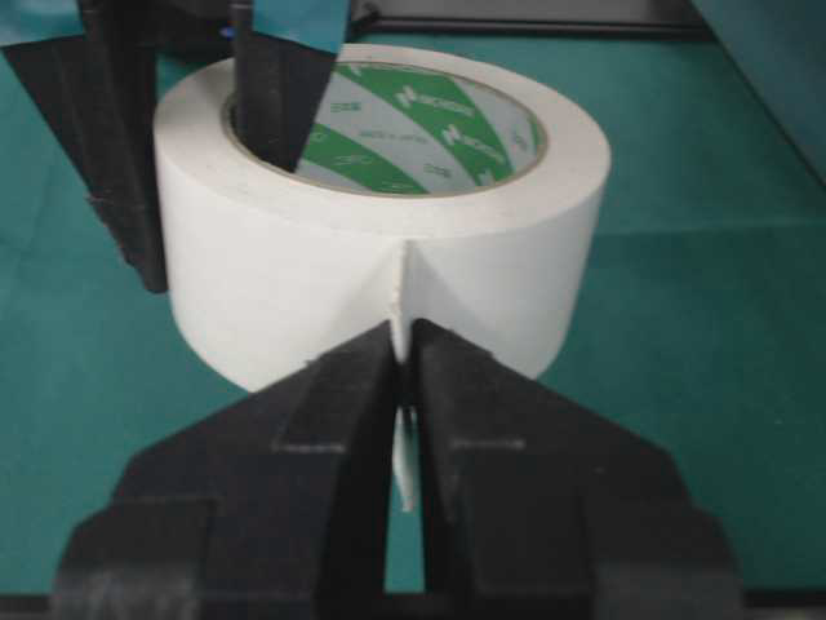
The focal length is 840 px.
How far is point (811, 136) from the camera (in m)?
0.54
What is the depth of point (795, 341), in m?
0.41
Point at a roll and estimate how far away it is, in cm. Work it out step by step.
Position in the image: (497, 199)
Edge pixels: (163, 224), (598, 202)
Size in pixels = √((598 - 163)² + (224 - 202)²) = 436 px
True size ≈ 9.4 cm
Distance from the camera = focal length · true size / size in pixels = 840 · 9.4 / 436 = 18.1 cm
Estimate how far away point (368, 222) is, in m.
0.17
